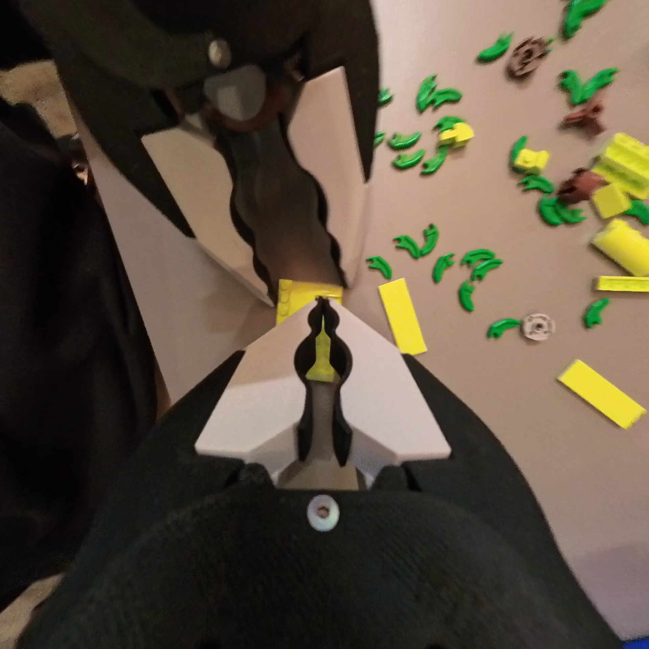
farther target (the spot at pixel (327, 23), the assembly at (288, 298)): The assembly at (288, 298)
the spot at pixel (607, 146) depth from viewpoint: 14.7cm
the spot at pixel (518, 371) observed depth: 17.0cm
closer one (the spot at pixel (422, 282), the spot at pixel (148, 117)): The spot at pixel (148, 117)
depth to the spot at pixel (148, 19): 7.3cm
